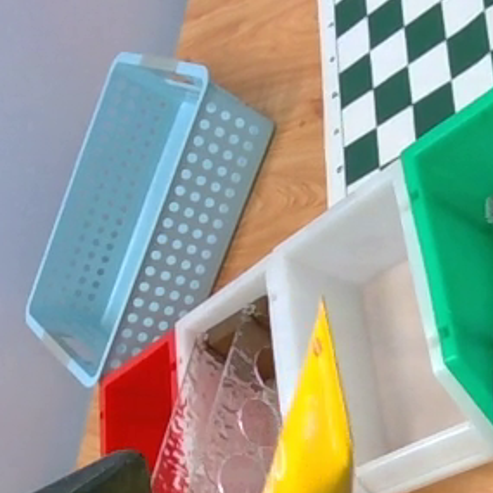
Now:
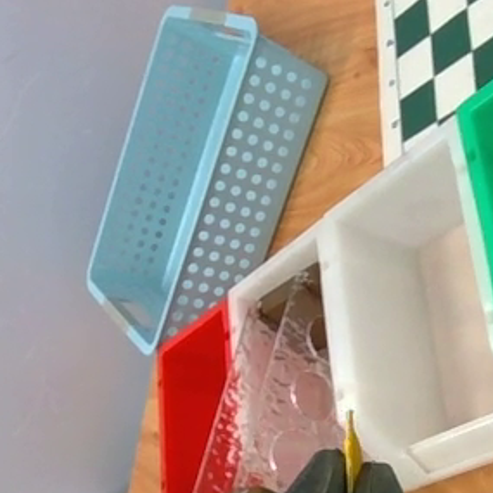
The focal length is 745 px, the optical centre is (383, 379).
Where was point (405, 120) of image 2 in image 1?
[349, 166]
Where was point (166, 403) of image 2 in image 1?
[108, 434]
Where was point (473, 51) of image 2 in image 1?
[413, 104]
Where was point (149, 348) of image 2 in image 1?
[91, 380]
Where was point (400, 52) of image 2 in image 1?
[344, 104]
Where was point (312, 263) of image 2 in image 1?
[260, 296]
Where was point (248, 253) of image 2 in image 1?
[192, 289]
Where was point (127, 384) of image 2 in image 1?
[65, 417]
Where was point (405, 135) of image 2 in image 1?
[349, 180]
